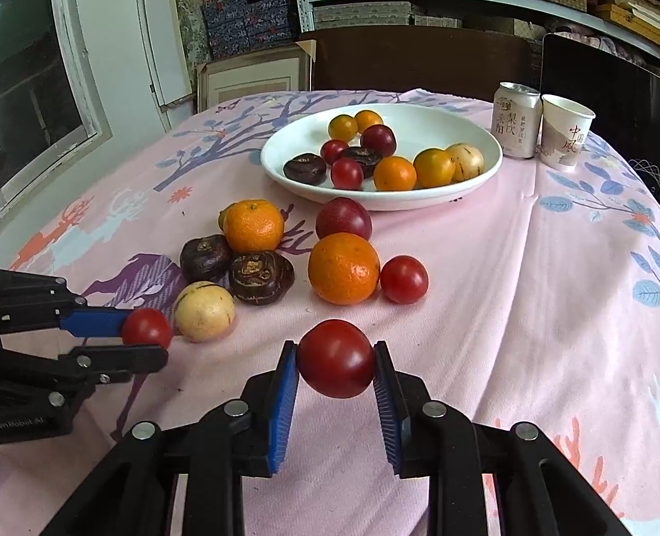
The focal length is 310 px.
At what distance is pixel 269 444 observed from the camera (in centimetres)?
7.0

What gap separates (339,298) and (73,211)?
0.470m

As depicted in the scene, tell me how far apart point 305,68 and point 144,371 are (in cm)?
124.7

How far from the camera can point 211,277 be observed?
220mm

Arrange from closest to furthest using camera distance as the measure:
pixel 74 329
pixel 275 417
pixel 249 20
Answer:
1. pixel 275 417
2. pixel 74 329
3. pixel 249 20

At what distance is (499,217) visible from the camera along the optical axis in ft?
0.792

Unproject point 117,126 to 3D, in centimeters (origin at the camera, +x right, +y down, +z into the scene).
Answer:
(-95.2, -63.3, 104.7)

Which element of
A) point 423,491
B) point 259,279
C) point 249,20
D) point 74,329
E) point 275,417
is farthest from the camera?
point 249,20

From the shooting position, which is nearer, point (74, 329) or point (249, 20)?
point (74, 329)

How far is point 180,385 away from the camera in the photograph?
0.547ft

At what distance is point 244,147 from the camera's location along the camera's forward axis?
410 mm

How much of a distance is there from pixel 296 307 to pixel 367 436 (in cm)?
9.7

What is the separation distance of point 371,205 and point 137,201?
1.029 feet

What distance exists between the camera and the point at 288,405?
0.306 ft

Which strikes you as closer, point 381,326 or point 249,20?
point 381,326

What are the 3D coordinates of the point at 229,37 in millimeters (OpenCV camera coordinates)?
(-507, -1152, 1185)

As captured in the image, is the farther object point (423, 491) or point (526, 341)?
point (526, 341)

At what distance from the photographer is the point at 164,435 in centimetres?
6.8

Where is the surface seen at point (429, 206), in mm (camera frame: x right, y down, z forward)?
(87, -55, 262)

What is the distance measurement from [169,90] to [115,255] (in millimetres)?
1376

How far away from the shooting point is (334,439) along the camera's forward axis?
13.7 cm

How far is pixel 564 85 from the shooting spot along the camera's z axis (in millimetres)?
650

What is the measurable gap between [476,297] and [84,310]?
0.787 ft
